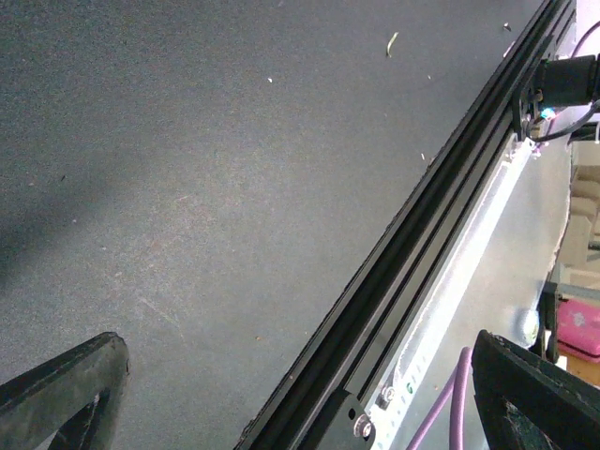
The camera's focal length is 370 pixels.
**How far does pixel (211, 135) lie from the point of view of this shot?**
Roughly 15.6 centimetres.

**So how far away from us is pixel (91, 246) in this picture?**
Depth: 12.7 centimetres.

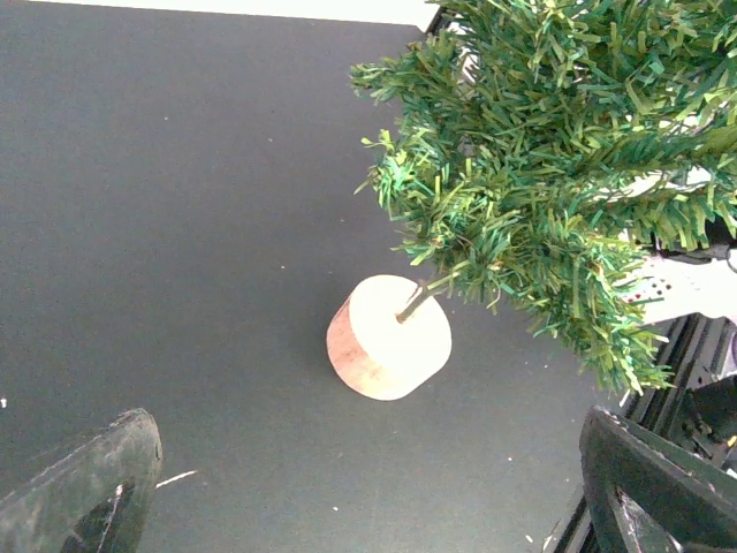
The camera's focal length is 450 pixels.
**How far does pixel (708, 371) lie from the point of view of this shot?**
Roughly 63.1 centimetres.

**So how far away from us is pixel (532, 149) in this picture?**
Depth: 21.8 centimetres.

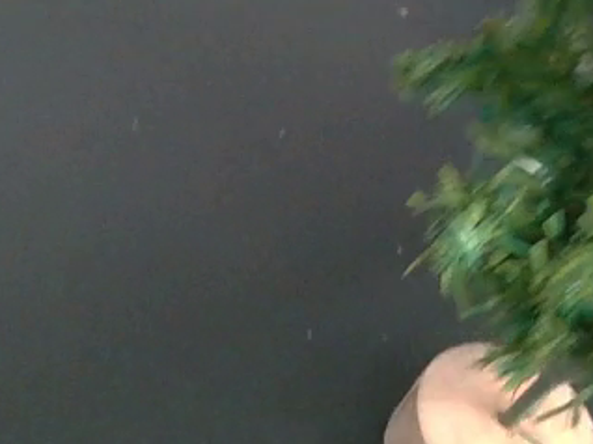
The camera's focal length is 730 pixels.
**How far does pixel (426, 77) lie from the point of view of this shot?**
Roughly 25.4 centimetres.

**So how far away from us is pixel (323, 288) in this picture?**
Depth: 45.7 centimetres.

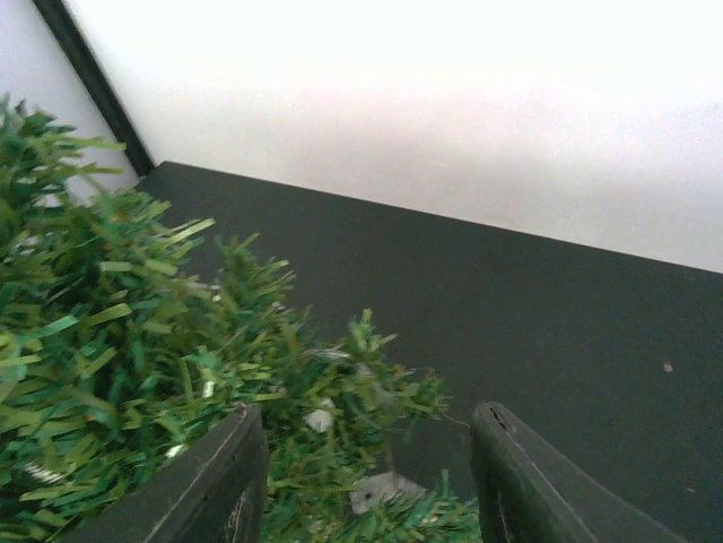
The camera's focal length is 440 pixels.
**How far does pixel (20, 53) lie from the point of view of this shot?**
Roughly 60.8 centimetres.

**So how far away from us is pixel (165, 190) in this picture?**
Depth: 73.3 centimetres.

